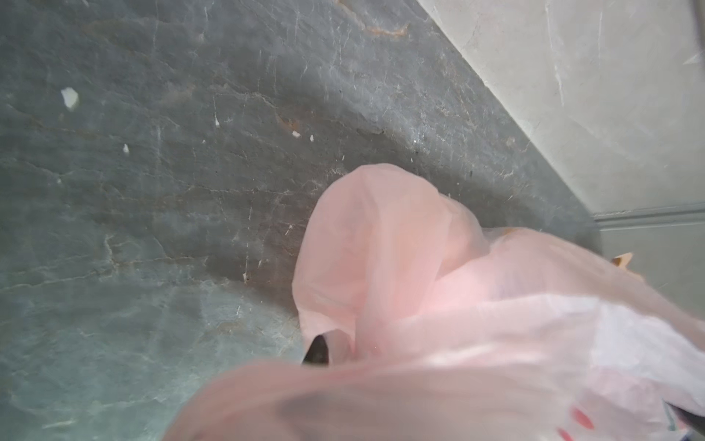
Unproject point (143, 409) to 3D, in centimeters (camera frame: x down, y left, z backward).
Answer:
(10.1, 11.3, -13.3)

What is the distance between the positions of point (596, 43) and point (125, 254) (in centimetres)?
58.0

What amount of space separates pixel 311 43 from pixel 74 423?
11.15 inches

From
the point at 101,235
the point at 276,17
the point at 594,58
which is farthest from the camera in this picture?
the point at 594,58

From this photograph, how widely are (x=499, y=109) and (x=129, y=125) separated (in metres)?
0.496

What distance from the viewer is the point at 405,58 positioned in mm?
305

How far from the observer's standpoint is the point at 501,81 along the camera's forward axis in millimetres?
434

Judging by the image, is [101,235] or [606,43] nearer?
[101,235]

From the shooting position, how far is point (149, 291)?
14.2cm

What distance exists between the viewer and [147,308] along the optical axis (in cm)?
14.0

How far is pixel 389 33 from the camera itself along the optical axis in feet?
0.966

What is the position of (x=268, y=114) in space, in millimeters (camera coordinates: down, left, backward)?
(-71, 67, -197)

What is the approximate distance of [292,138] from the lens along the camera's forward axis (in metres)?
0.205

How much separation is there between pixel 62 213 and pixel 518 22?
1.697 ft

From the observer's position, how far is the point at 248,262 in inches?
6.82

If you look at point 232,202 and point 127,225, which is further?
point 232,202

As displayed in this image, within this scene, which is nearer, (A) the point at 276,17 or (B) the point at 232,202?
(B) the point at 232,202

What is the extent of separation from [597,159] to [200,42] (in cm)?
73.3

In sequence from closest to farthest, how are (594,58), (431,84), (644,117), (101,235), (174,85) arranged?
(101,235)
(174,85)
(431,84)
(594,58)
(644,117)

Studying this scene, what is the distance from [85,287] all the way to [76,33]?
0.439 feet

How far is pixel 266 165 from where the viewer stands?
190 mm

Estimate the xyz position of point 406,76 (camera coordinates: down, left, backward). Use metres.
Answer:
(-0.151, -0.065, -0.301)

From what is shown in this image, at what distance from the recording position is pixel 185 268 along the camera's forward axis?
0.501ft
